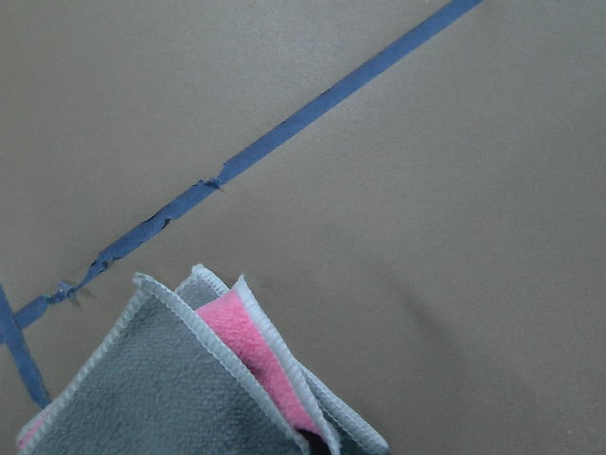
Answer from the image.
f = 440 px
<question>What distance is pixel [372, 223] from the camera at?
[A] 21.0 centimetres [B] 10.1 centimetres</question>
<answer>A</answer>
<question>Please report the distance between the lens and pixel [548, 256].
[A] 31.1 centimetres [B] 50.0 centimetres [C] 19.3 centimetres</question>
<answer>C</answer>
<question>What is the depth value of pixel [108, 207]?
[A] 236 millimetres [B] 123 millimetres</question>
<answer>A</answer>
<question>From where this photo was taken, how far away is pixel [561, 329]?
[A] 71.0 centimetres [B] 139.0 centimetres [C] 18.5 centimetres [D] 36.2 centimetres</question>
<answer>C</answer>
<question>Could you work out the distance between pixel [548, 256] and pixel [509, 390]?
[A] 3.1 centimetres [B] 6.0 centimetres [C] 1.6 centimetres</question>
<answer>B</answer>
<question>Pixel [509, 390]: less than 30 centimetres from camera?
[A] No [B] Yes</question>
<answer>B</answer>
